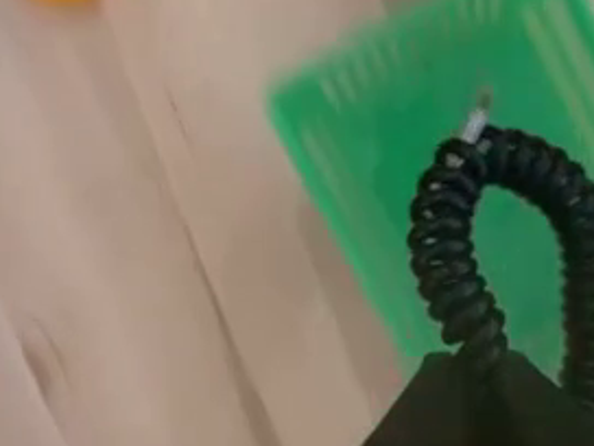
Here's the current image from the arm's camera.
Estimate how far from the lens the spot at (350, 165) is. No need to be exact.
28 centimeters
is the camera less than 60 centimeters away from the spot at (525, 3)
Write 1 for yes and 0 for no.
1
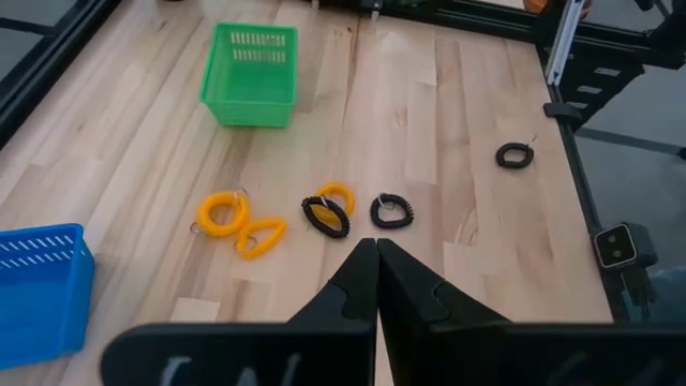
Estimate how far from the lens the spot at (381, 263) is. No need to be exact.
9 centimeters
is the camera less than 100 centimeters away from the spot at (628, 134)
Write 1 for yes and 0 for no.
0
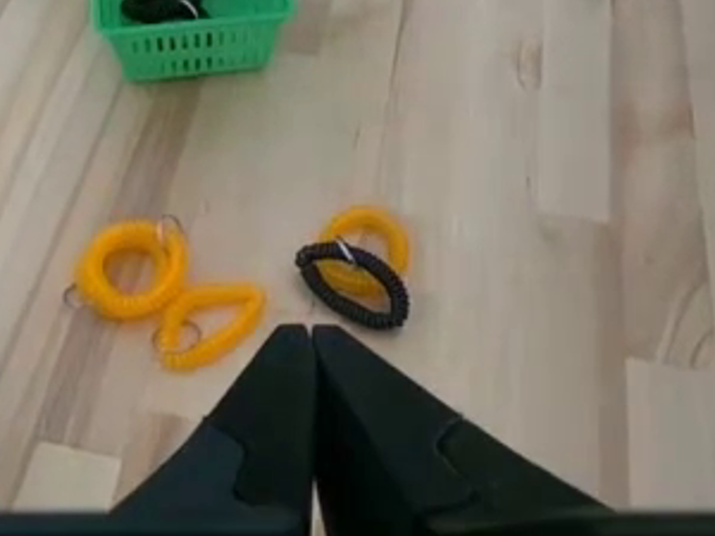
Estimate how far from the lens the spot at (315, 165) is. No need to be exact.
45 centimeters
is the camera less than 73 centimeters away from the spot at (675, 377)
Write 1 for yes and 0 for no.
1
